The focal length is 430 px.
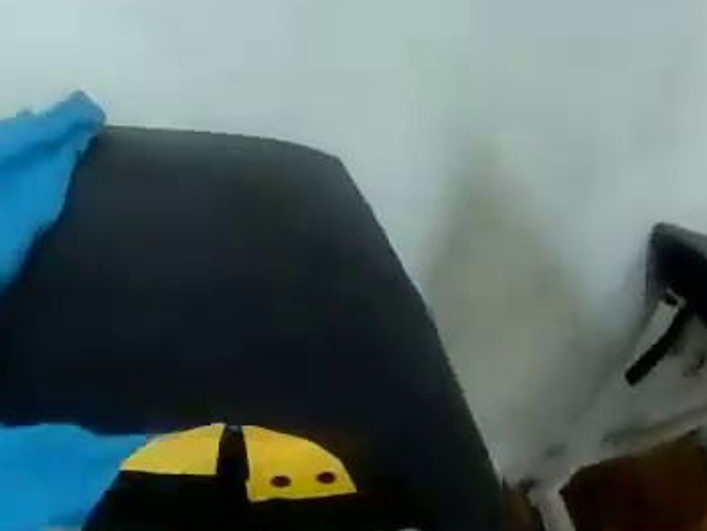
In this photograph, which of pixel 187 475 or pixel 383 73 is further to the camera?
pixel 383 73

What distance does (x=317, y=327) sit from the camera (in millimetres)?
210

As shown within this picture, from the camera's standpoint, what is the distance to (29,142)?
284mm

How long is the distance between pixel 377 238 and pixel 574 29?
0.493 metres

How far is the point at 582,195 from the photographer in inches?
25.75

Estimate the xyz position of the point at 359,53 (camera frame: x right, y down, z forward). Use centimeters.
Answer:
(1.9, -25.8, 48.6)

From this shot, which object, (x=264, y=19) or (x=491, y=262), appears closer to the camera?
(x=264, y=19)

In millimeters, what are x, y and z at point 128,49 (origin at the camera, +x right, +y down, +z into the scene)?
(-264, -267, 423)

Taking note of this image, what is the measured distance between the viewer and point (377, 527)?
0.069 metres

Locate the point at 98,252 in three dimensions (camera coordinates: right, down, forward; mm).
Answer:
(-143, -6, 211)

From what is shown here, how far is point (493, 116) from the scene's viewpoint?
1.836 feet

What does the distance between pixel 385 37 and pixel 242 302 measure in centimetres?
41.6

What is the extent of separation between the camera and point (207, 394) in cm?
15.4

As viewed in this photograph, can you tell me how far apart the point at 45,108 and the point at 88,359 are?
478 mm

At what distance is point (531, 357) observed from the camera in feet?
2.717

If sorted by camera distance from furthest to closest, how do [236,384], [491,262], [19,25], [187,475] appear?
[491,262], [19,25], [236,384], [187,475]

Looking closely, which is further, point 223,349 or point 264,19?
point 264,19

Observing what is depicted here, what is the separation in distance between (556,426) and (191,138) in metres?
1.089

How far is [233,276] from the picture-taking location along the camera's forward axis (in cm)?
22.9

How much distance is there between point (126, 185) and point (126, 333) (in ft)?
0.589

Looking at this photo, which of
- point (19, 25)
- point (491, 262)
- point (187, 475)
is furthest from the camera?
point (491, 262)

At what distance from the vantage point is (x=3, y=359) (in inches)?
4.96

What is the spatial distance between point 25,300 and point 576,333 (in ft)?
3.043
